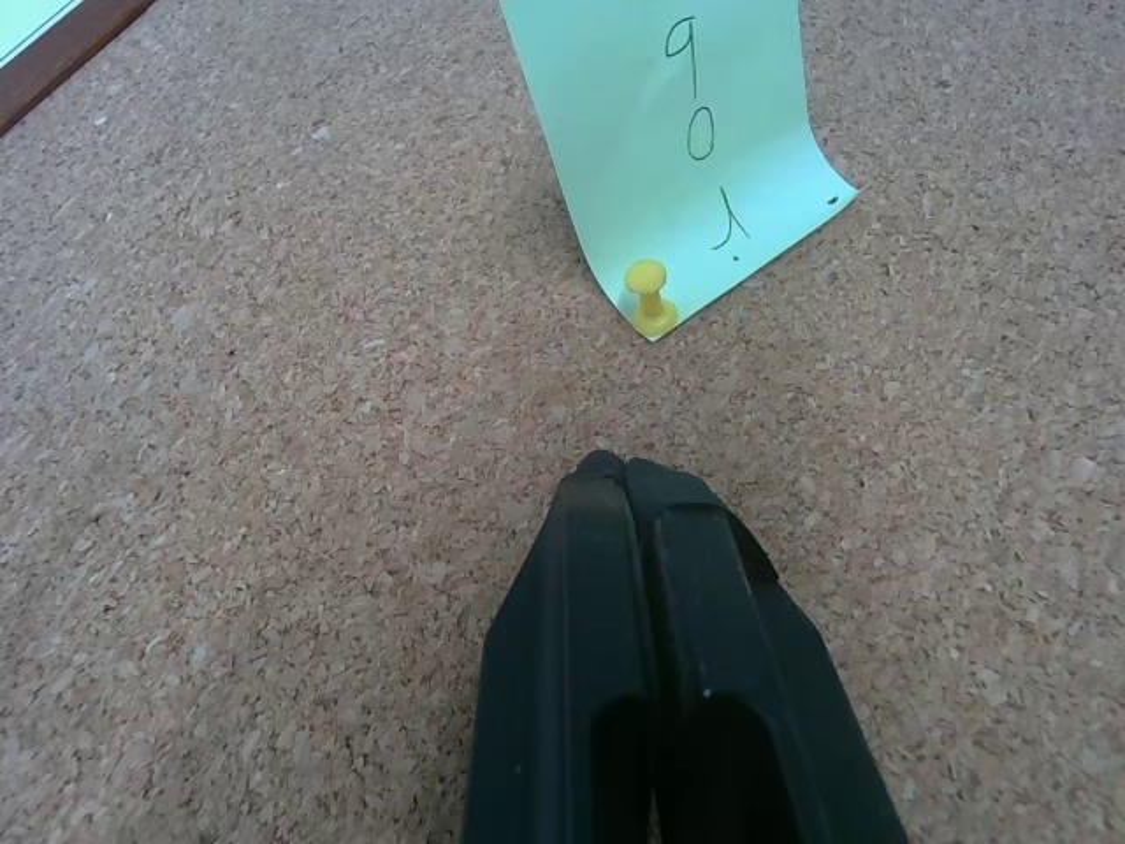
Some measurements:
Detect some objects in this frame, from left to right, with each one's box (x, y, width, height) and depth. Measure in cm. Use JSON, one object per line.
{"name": "green sticky note", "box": [503, 0, 353, 322], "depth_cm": 12.3}
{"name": "yellow push pin", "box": [626, 258, 53, 80], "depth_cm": 12.1}

